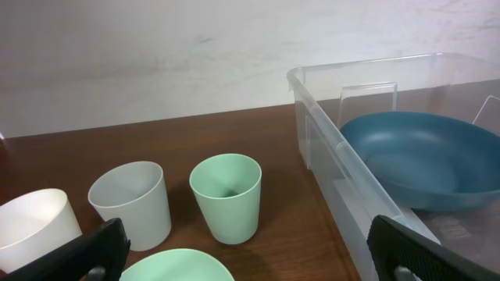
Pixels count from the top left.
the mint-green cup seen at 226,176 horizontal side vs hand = Left
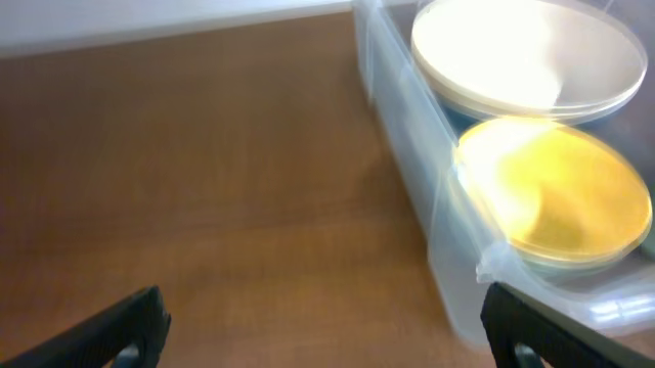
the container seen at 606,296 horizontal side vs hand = Right
